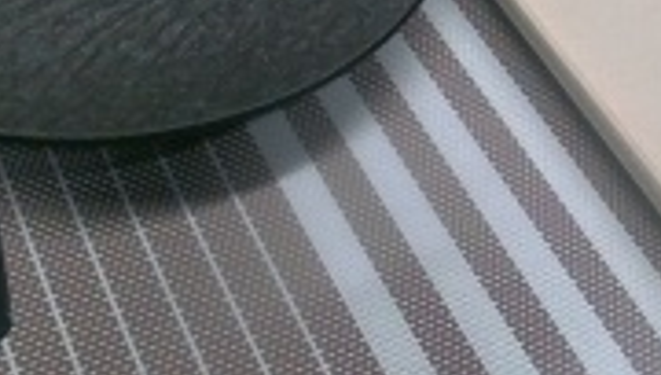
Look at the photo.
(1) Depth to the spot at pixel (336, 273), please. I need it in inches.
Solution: roughly 7.7 in
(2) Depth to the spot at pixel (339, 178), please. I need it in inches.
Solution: roughly 8.3 in
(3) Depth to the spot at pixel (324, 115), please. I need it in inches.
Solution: roughly 8.7 in
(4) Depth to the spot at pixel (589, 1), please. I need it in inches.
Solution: roughly 10.0 in
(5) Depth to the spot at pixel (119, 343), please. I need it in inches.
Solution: roughly 7.2 in
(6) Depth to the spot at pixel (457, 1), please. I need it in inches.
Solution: roughly 9.9 in
